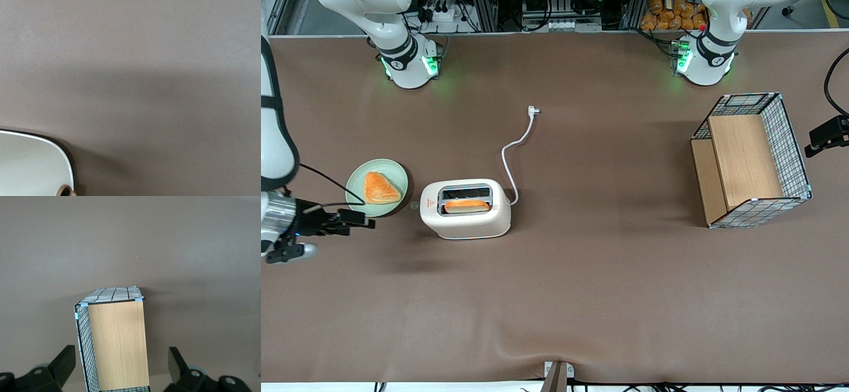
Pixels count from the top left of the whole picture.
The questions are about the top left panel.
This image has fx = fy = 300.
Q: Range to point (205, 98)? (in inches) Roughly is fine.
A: 13 inches
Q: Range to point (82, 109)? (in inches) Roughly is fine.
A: 15 inches
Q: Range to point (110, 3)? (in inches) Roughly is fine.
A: 14 inches
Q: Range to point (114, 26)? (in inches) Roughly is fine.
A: 14 inches
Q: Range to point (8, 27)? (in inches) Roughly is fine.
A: 16 inches
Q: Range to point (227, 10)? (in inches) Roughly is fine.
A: 13 inches
